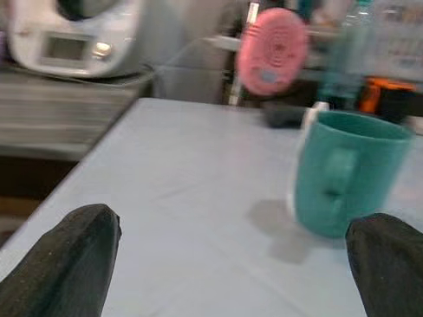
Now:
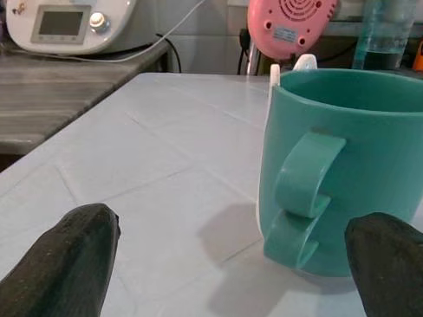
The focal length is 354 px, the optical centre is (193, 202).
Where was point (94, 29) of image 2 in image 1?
[98, 57]
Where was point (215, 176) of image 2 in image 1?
[240, 180]
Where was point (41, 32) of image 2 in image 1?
[44, 55]
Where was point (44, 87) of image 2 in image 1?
[62, 105]
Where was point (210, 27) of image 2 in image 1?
[190, 61]
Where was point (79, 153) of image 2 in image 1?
[127, 161]
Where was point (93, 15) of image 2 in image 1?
[98, 44]
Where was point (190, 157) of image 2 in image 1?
[215, 166]
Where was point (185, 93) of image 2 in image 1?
[188, 118]
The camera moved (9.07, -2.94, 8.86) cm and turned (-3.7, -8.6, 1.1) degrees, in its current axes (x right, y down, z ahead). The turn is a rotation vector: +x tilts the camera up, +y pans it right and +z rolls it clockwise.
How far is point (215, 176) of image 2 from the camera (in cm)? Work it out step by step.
Same point in image 1: (240, 180)
Lens distortion: small
With the camera's turn undone = (240, 180) rotated by (3.7, 8.6, -1.1) degrees = (295, 154)
Shift in x = 295 - 215 = 80 px
Pixels from centre = 295 - 193 = 102 px
Depth = (focal length · move right - pixels from centre · move ahead) / shift = (354 · 9.07 - 102 · 8.86) / 80 = (3210.78 - 903.72) / 80 = 2307.06 / 80 = 28.8 cm
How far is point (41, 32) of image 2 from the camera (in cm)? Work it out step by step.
Same point in image 1: (44, 55)
Lens distortion: small
With the camera's turn undone = (44, 55) rotated by (3.7, 8.6, -1.1) degrees = (97, 38)
Shift in x = 97 - 41 = 56 px
Pixels from centre = 97 - 193 = -96 px
Depth = (focal length · move right - pixels from centre · move ahead) / shift = (354 · 9.07 - (-96) · 8.86) / 56 = (3210.78 - (-850.56)) / 56 = 4061.34 / 56 = 72.5 cm
